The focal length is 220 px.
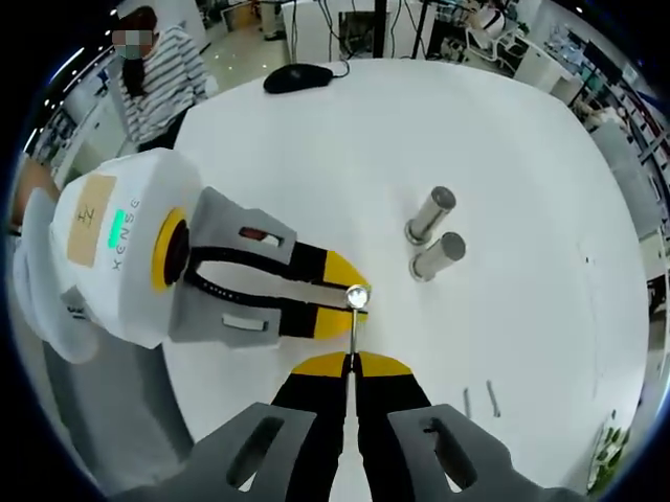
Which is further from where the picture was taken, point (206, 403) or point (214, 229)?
point (206, 403)

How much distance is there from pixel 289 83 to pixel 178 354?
15.30 inches

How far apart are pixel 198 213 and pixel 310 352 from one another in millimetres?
137

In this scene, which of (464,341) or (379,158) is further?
(379,158)

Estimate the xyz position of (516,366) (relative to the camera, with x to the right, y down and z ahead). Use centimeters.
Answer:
(18.0, 11.7, 16.0)

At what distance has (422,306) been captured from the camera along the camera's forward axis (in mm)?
182

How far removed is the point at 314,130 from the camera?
0.24 m

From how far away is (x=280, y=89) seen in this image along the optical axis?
10.31 inches

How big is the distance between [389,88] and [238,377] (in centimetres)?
42.4

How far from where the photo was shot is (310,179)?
0.719 feet

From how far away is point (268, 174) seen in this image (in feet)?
0.73

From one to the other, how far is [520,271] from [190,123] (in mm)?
532

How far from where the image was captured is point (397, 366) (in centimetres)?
8.8

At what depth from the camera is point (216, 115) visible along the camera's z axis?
26.4 cm

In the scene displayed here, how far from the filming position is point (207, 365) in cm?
16.6

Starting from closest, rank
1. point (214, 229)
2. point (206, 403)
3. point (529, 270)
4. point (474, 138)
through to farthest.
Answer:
point (214, 229) → point (206, 403) → point (529, 270) → point (474, 138)

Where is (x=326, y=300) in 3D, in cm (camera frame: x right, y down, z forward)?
(-1.7, 3.8, 18.5)
